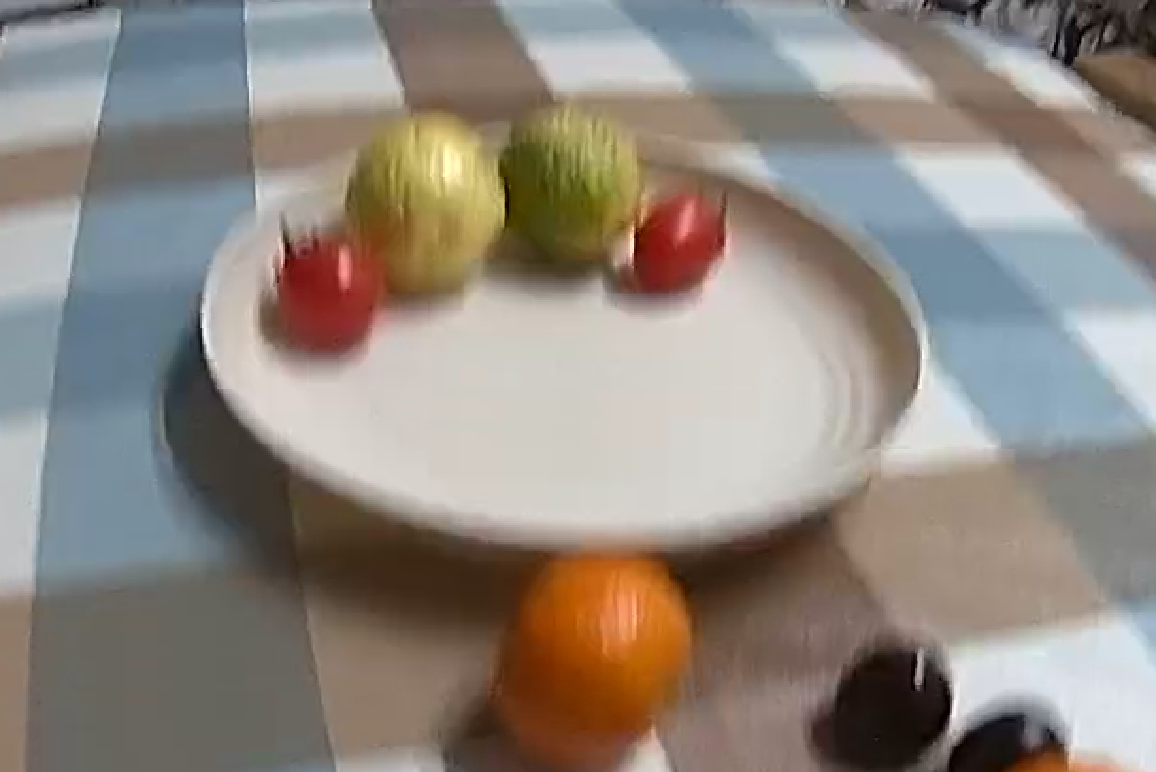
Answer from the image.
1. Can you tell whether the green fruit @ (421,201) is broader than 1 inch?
Yes
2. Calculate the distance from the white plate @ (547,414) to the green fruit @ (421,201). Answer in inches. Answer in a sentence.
The direct distance between the white plate @ (547,414) and the green fruit @ (421,201) works out to 2.8 inches.
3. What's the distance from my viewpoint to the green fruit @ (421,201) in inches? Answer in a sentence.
Seen from the camera, the green fruit @ (421,201) lies at a depth of 12.3 inches.
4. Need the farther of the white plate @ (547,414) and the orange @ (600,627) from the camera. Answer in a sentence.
Of the white plate @ (547,414) and the orange @ (600,627), the more remote from the camera is the white plate.
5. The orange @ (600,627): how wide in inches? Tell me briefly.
The width of the orange @ (600,627) is 1.3 inches.
